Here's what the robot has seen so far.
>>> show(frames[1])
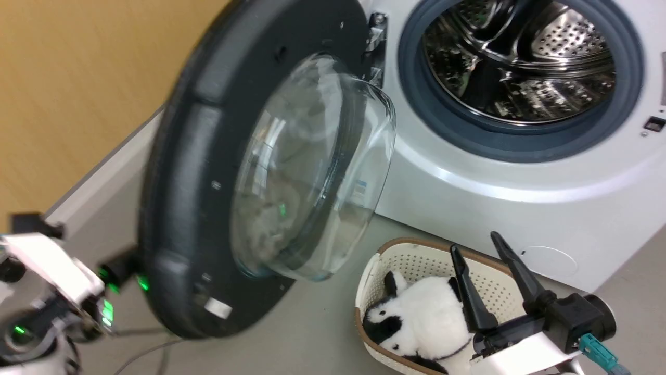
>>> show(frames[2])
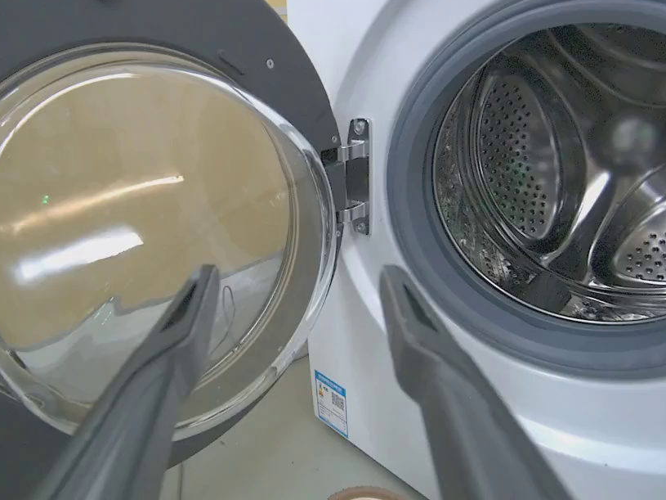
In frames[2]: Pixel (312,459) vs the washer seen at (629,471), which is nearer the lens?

washer seen at (629,471)

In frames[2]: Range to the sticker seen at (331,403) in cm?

67.8

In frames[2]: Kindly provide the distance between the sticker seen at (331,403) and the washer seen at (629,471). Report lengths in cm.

41.2

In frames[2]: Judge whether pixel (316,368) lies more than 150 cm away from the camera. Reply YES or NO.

NO

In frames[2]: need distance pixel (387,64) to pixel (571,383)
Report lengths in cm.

36.7

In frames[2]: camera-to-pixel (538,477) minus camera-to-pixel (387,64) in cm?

-36.9

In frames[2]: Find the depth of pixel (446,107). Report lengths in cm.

42.4

